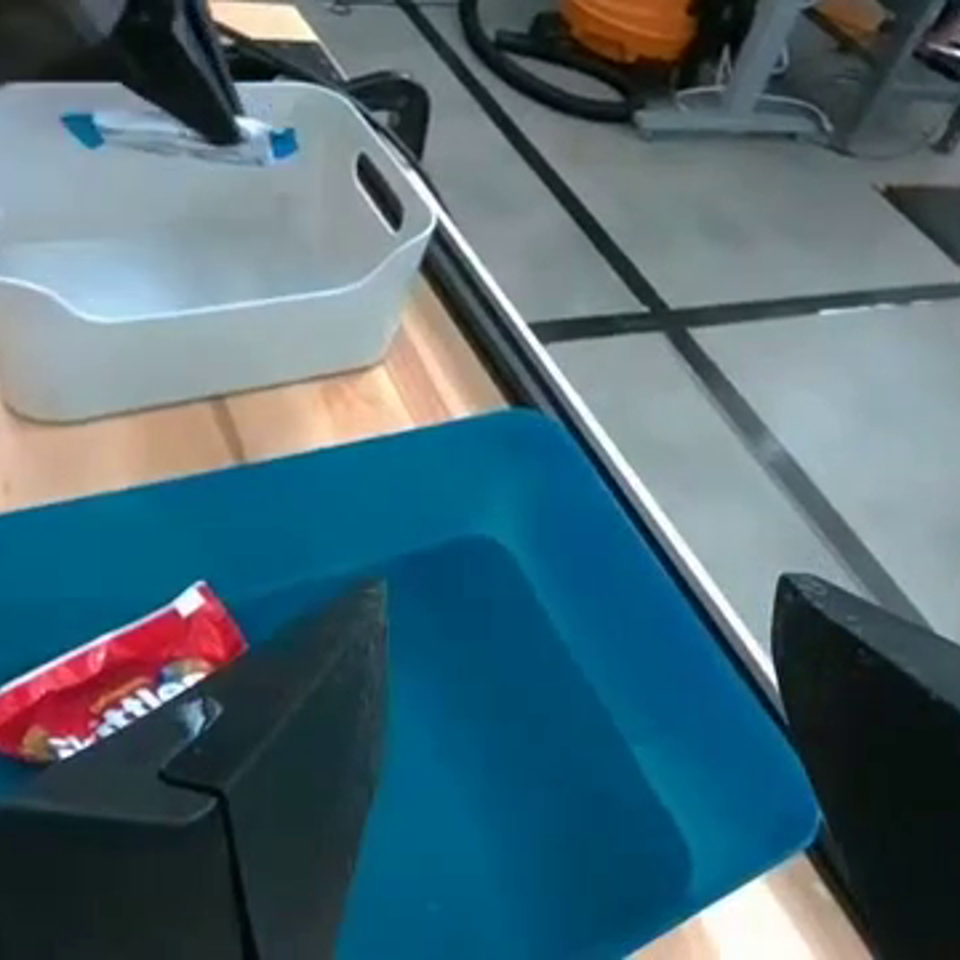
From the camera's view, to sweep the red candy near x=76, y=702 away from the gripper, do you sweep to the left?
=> yes
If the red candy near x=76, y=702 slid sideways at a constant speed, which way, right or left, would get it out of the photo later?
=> right
